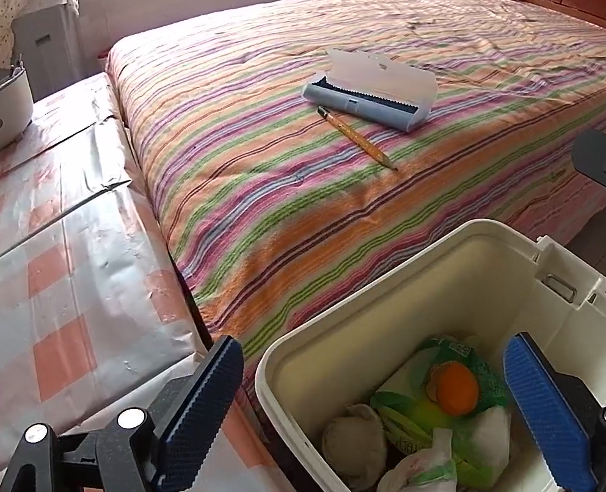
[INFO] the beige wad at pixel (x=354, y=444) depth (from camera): 26.9cm
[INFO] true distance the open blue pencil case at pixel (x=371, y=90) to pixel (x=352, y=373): 31.4cm
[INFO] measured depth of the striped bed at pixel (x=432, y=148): 35.3cm
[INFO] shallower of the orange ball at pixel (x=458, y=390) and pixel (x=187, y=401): pixel (x=187, y=401)
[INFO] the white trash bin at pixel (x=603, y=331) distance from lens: 20.0cm
